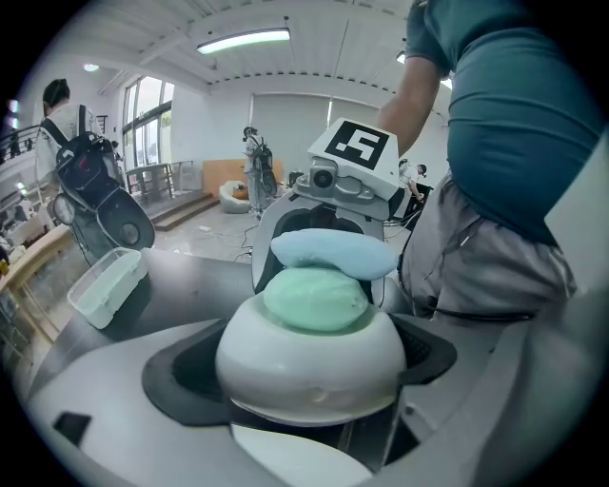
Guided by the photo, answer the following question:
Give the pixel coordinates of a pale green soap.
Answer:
(314,298)

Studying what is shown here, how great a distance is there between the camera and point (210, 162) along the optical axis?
106.45 inches

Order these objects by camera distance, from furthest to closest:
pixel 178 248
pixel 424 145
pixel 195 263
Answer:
1. pixel 424 145
2. pixel 178 248
3. pixel 195 263

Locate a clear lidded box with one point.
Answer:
(108, 284)

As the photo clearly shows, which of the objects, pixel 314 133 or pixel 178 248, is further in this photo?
pixel 314 133

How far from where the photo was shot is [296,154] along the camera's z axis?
2.895 meters

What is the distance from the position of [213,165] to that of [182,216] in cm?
154.4

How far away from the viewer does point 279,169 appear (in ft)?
9.493

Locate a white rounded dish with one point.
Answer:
[304, 362]

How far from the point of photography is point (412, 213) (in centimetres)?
279.4

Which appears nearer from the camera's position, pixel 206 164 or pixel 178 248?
pixel 178 248

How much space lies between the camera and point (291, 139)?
8.900ft

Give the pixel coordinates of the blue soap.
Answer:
(333, 252)

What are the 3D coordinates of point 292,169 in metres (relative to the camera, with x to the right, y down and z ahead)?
(-0.337, -1.811, 3.082)

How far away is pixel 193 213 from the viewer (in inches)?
88.87

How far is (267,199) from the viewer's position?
2588 mm

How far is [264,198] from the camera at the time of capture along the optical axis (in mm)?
2506

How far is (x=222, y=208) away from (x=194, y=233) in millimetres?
1108

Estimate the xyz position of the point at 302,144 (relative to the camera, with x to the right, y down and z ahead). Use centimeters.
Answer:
(-11.1, -228.8, 276.8)

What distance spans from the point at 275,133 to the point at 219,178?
64.34 inches

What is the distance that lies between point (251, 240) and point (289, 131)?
260.0 centimetres
